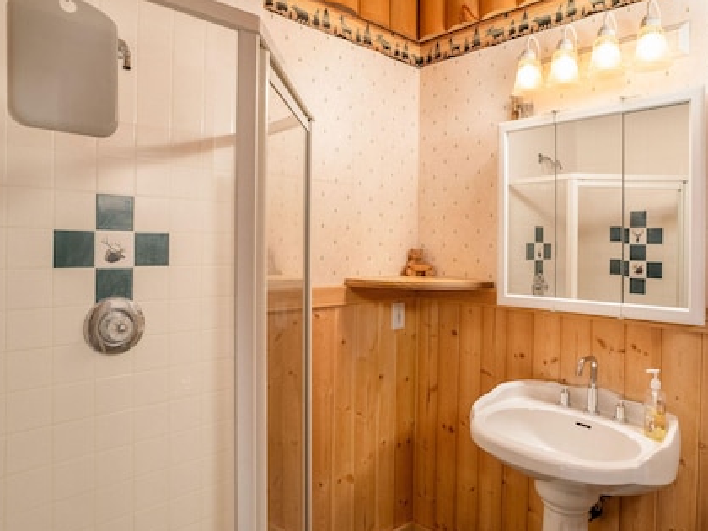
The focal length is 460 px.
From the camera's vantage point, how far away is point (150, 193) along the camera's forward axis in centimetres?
135

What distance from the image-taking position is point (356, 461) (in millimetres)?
2025

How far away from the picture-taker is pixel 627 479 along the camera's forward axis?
1.15 m

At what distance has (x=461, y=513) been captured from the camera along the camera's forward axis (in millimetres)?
2032

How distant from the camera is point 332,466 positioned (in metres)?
1.95

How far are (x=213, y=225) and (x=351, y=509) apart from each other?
4.51ft

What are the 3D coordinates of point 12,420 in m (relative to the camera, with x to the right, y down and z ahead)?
(-0.79, 0.37, 1.19)

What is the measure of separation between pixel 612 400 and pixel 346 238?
1.21 metres

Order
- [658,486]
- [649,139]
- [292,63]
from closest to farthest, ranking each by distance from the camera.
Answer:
[658,486], [649,139], [292,63]

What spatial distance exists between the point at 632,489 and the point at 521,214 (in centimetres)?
101

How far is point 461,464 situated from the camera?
6.67ft

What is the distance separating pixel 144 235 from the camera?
135cm

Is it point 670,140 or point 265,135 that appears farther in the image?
point 670,140

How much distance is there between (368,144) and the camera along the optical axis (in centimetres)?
205

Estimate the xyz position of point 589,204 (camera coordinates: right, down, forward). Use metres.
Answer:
(0.86, -0.22, 1.57)

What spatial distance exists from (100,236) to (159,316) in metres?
0.26

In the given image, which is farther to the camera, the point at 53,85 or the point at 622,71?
the point at 622,71

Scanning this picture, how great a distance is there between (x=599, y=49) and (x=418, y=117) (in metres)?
0.91

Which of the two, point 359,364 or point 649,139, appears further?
point 359,364

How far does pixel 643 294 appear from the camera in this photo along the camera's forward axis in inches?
55.6

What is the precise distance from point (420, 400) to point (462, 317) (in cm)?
48

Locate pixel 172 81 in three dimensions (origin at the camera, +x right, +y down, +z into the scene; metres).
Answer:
(-0.50, -0.52, 1.38)

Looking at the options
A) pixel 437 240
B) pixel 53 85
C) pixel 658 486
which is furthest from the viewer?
pixel 437 240
